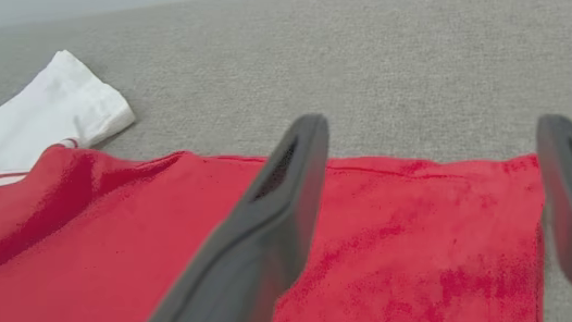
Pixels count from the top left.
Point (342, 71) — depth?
0.344 m
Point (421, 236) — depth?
0.232 m
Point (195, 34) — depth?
0.458 m
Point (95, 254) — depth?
0.302 m
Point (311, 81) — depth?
0.348 m
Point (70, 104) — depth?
0.419 m
